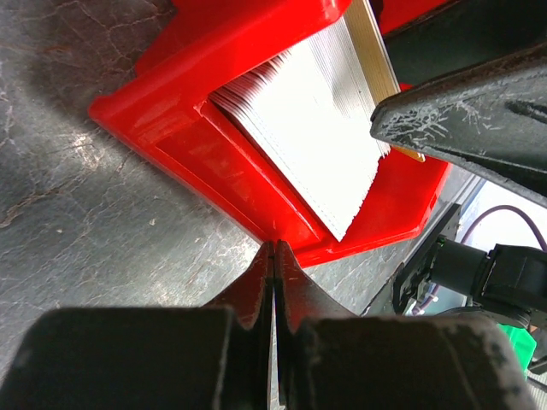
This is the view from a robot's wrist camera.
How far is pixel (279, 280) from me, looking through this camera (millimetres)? Depth: 99 mm.
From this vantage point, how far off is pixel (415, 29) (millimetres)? Around 114 mm.
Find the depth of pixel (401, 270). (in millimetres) Somewhere near 402 mm.
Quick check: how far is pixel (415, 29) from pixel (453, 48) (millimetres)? Straight line: 15 mm.
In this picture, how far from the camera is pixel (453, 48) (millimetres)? Somewhere near 115 mm.
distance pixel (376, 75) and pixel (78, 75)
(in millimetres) Looks like 106 mm.
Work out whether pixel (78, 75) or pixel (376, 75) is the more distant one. I think pixel (376, 75).
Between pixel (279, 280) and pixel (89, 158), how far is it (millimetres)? That's roughly 77 mm.
